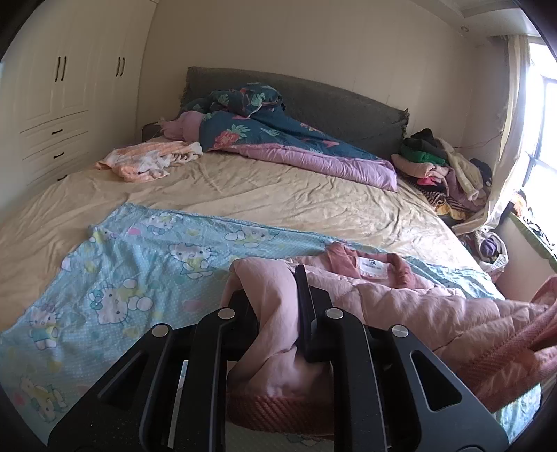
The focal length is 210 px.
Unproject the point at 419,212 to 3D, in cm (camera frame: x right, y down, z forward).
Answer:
(75.4, -4.9, 97.0)

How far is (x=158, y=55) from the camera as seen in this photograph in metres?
1.561

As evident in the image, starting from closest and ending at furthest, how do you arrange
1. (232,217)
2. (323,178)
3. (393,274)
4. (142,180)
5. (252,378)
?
(252,378) < (393,274) < (232,217) < (142,180) < (323,178)

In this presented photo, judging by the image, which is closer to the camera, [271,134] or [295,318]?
[295,318]

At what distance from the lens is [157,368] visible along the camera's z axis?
1.81 inches

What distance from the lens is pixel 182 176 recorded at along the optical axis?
31.49 inches

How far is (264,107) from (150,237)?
117.6cm

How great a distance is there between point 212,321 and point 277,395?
36mm

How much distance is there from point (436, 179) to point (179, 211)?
1759mm

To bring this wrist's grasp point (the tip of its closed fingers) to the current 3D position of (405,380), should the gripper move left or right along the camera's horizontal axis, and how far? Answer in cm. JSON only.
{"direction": "right", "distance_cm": 3.6}

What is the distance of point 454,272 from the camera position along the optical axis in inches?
21.45

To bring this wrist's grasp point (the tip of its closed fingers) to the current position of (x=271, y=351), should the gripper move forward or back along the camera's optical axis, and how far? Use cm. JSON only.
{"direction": "back", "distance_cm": 6.6}

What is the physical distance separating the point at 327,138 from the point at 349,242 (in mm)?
936

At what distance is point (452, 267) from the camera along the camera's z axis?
0.577m

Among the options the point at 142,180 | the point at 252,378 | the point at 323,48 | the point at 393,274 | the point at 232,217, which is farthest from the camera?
the point at 323,48

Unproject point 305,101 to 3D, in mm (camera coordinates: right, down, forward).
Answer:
(241, -1054, 1664)

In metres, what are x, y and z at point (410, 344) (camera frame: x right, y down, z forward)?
(0.045, 0.042, 0.054)

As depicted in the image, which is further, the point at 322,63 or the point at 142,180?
the point at 322,63

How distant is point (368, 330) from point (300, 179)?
0.961 m

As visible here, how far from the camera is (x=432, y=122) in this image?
1.768m

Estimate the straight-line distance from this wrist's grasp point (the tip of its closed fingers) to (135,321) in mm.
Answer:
292

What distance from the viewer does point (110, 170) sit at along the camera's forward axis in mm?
707

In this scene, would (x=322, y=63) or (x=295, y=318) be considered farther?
(x=322, y=63)

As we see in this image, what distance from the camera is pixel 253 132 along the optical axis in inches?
44.04

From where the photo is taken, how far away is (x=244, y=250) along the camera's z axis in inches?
18.54

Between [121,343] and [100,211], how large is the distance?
0.445m

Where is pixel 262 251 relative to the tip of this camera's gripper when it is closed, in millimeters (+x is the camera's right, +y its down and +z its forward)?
(-35, 33, 346)
